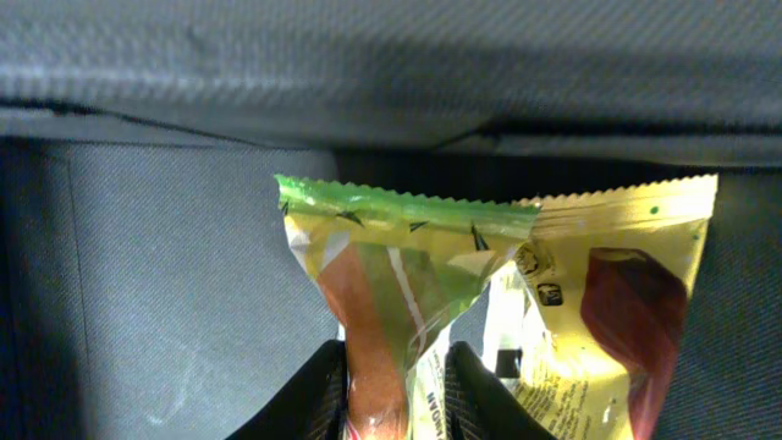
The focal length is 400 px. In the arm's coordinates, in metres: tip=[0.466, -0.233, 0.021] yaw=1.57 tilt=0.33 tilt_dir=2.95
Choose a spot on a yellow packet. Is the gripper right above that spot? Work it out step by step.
Yellow packet: pixel (590, 293)
Where the gripper would land: (390, 360)
Gap right in the image ~ 0.052 m
Gap up in the image ~ 0.014 m
Image right, in the arm's axes = (cos(yaw), sin(yaw)) = (cos(1.57), sin(1.57)) = (0.001, 1.000)
Image up, in the arm's axes = (-sin(yaw), cos(yaw)) = (-1.000, 0.001)
Move = gap right * image right + gap up * image up = 0.052 * (0.001, 1.000) + 0.014 * (-1.000, 0.001) = (-0.014, 0.052) m
New position = tip + move = (0.466, -0.233) + (-0.014, 0.052) = (0.452, -0.181) m
Length of the move = sqrt((-0.014)**2 + 0.052**2) = 0.054 m
Lined up (within 0.02 m)? 0.054 >= 0.02, so no
